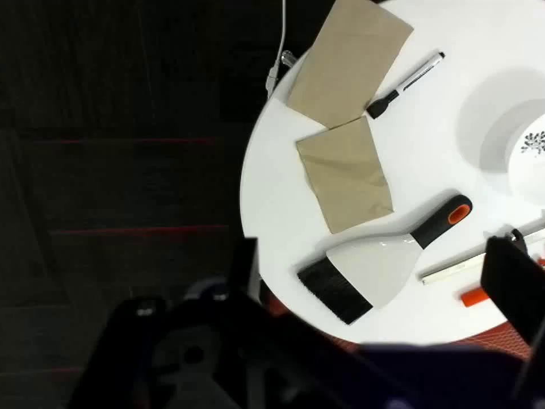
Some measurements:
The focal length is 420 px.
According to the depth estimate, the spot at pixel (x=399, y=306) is 0.73 metres from the camera.
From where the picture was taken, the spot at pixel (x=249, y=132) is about 1.32 metres away.
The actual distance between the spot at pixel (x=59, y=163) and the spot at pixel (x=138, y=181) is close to 0.24 metres.
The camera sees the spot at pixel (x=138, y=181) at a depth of 1.38 metres.
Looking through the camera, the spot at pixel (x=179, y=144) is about 1.33 metres away.
